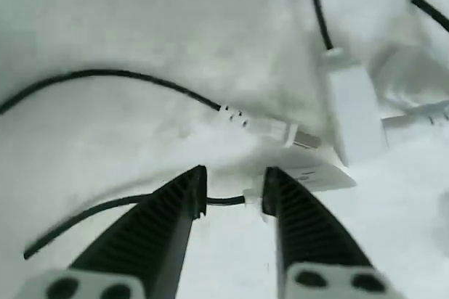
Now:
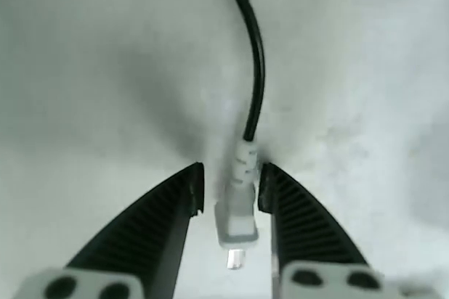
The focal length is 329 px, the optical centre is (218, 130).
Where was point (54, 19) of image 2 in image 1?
out of view
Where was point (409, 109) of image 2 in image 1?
[271, 30]
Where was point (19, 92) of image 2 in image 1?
out of view
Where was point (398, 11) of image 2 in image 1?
out of view
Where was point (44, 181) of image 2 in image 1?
out of view
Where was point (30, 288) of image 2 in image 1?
on the gripper
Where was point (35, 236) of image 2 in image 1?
out of view
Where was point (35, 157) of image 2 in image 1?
out of view
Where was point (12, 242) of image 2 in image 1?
out of view
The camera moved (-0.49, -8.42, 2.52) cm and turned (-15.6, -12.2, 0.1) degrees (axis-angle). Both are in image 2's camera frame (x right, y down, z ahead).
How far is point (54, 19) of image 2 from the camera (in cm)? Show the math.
Match in image 1: out of view, so can't triangulate
Estimated depth ≈ 10.2 cm
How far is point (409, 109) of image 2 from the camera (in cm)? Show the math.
Match in image 1: (271, 30)
Lens distortion: small
With the camera's turn undone = (271, 30) rotated by (15.6, 12.2, -0.1) degrees = (360, -91)
Disparity in y = -91 - 109 = -200 px
Pixels from centre = -91 - 130 = -221 px
Depth = (focal length × move down - pixels from centre × move ahead) / disparity = (329 × (-8.42) - (-221) × 2.52) / (-200) = (-2770.18 - (-556.92)) / (-200) = -2213.26 / (-200) = 11.1 cm
